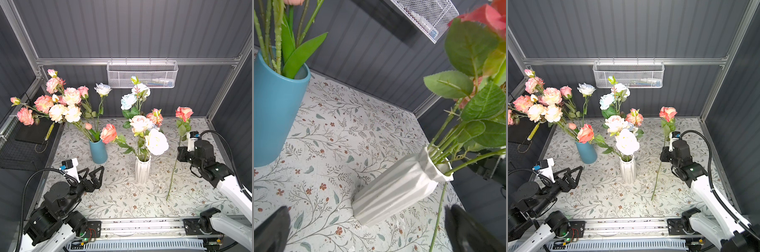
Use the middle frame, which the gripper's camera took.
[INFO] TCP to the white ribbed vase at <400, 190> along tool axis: 0.156 m.
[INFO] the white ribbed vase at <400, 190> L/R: Right.
